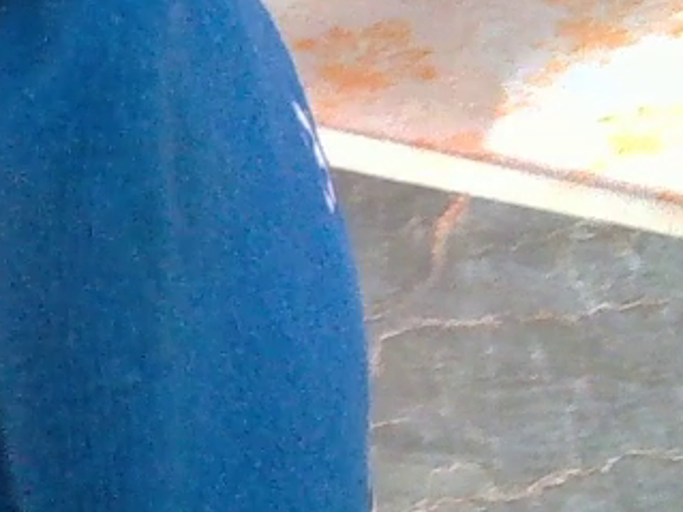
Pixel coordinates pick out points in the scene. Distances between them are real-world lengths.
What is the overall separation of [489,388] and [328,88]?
14.2 centimetres

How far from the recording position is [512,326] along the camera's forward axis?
0.372m

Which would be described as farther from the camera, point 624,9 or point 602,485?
point 602,485

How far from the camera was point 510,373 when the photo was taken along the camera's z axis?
0.365 meters

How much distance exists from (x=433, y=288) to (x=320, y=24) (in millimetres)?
120

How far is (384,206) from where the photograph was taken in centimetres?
36.4

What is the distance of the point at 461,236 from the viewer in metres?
0.375

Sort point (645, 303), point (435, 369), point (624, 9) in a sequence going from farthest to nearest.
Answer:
point (645, 303), point (435, 369), point (624, 9)

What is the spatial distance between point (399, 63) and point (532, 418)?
0.519ft

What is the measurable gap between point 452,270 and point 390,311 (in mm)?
37

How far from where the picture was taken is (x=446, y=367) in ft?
1.159

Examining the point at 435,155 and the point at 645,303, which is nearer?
the point at 435,155

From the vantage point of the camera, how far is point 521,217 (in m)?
0.392

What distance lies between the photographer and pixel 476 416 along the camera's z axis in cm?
35.2

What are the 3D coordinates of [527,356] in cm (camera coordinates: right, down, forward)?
(8.0, 4.4, 37.1)

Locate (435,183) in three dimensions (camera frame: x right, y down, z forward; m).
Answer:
(0.041, -0.032, 0.377)

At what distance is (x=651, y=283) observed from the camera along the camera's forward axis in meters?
0.412

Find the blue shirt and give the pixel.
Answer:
[131, 315]
